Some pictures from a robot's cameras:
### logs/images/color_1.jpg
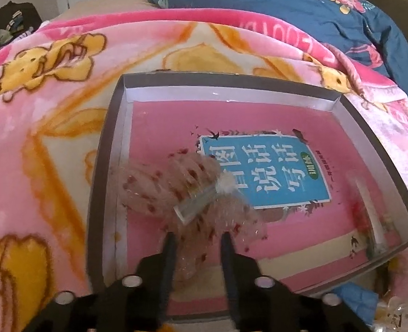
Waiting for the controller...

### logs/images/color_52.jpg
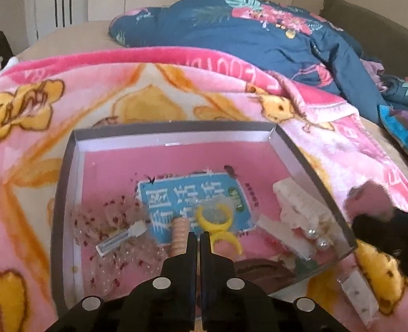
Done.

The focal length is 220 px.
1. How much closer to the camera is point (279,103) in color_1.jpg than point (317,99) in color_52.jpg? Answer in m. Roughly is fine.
0.21 m
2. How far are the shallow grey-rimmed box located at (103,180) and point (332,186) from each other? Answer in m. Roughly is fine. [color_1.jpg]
0.21 m
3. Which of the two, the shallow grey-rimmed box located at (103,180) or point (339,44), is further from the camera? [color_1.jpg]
Point (339,44)
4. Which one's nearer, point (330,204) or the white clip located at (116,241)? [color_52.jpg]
The white clip located at (116,241)
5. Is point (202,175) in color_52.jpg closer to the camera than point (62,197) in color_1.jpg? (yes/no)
No
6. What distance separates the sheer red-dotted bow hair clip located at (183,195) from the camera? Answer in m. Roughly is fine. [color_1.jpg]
0.14 m
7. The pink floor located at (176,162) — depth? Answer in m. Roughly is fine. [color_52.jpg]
0.29 m
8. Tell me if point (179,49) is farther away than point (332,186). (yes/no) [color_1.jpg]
Yes
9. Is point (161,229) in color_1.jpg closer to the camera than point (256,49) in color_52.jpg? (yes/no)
Yes
